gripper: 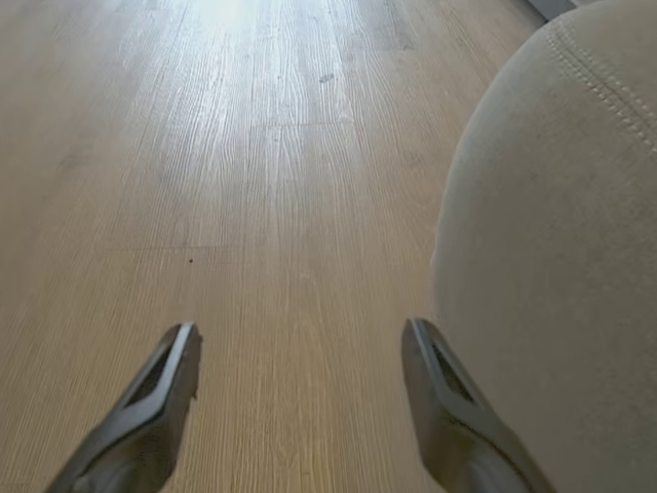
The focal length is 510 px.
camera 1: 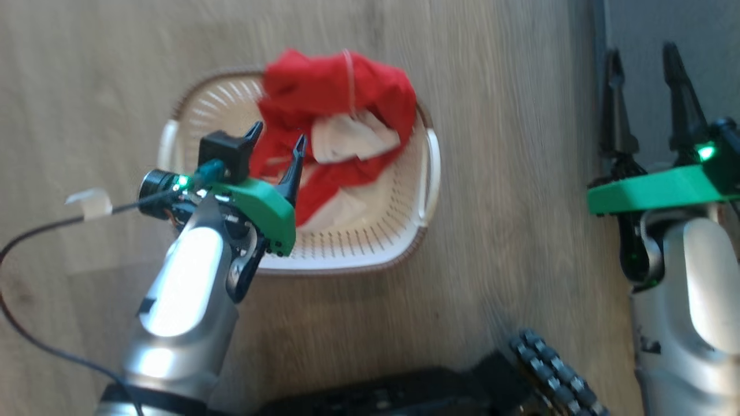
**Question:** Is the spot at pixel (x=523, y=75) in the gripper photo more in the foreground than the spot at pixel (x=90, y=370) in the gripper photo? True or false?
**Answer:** True.

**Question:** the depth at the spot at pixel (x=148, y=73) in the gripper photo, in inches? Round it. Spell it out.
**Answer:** Forty inches.

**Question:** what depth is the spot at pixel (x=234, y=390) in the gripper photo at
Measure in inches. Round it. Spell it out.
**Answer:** Twenty inches.

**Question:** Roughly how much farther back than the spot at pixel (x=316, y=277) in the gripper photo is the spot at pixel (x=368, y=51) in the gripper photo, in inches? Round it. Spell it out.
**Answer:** Eighteen inches.

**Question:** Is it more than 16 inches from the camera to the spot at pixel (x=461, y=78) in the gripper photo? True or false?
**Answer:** True.

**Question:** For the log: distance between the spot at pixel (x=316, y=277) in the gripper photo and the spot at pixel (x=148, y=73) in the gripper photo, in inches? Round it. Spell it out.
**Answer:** Twenty-six inches.

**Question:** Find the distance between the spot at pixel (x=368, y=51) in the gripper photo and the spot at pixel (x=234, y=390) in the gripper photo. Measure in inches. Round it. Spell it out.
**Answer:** Thirty-two inches.

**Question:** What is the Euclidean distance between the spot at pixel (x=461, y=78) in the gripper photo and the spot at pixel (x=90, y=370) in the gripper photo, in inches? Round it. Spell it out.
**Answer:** Thirty-two inches.

